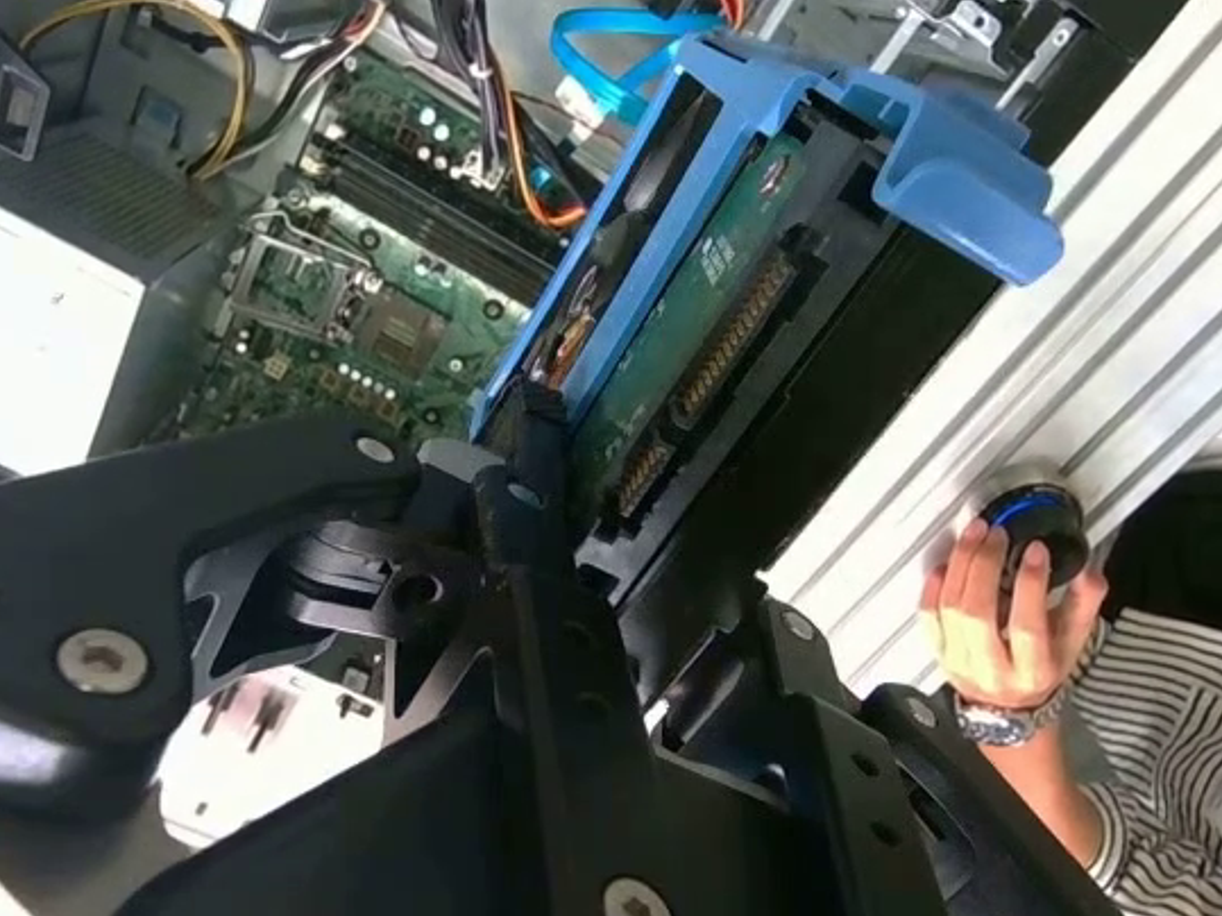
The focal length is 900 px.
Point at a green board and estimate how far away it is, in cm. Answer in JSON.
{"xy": [717, 268], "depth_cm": 12.5}
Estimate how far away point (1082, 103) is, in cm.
28.8
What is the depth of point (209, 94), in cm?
45.0
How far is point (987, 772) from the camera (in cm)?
11.2
